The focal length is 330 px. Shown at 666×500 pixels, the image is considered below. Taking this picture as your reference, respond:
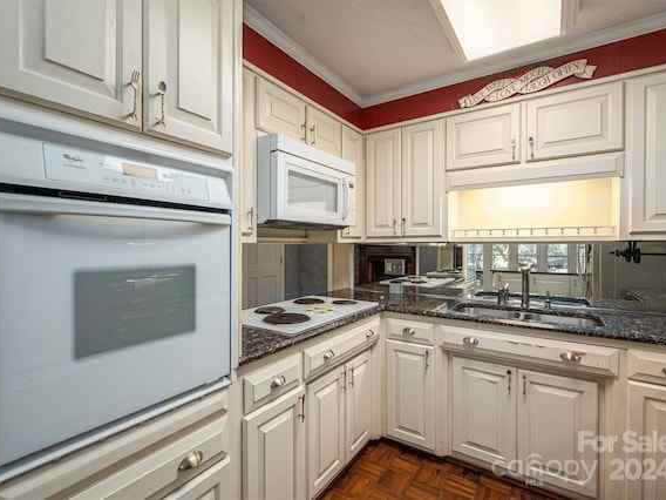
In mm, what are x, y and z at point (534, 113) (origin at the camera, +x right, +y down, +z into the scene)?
(1219, -831, 2060)

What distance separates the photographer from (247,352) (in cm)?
125

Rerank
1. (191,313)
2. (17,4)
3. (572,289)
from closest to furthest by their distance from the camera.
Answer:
1. (17,4)
2. (191,313)
3. (572,289)

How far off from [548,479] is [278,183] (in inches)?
80.0

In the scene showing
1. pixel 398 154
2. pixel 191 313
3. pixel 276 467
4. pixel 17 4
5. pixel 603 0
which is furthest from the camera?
pixel 398 154

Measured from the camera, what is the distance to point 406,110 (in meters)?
2.52

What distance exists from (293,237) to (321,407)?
1128 mm

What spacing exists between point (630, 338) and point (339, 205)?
1.56 metres

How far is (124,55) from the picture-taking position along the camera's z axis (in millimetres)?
840

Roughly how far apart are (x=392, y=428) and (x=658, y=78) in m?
2.44

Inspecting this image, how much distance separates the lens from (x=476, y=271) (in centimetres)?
245

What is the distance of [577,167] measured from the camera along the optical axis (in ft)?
6.34

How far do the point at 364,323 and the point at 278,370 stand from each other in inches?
28.8

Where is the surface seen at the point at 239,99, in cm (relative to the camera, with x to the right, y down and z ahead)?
(-33, -53, 117)

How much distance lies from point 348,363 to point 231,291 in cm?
97

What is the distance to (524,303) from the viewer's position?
2168 mm

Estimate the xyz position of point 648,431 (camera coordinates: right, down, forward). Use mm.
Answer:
(1391, 799, 1510)

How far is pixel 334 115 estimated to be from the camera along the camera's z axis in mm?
2300

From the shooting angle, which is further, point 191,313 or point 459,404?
point 459,404

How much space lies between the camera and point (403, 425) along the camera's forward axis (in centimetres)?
210

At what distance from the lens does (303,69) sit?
2.07 m

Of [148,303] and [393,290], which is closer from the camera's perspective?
[148,303]

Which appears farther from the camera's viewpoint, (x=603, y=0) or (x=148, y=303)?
(x=603, y=0)
